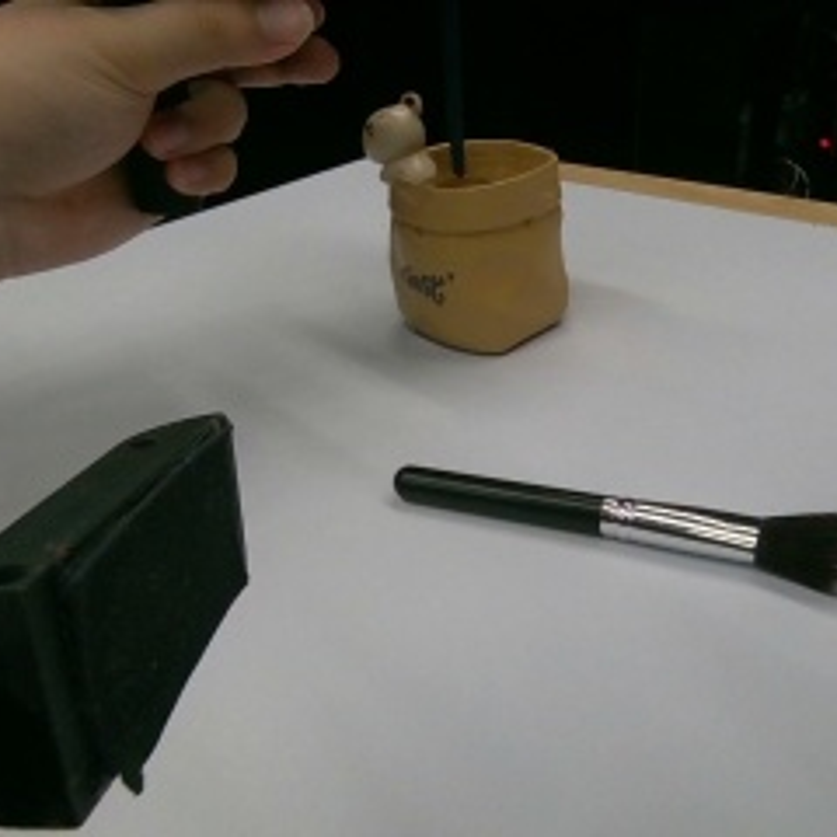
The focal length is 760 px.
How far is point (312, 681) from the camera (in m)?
0.20
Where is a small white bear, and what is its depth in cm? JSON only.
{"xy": [395, 141], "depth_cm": 31.7}
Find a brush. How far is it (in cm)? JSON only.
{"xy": [828, 549], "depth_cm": 19.8}
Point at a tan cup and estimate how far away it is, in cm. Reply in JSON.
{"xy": [476, 221], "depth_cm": 30.6}
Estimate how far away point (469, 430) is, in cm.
29.1
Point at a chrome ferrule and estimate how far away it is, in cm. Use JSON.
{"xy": [692, 531], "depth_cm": 21.7}
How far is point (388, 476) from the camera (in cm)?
27.1
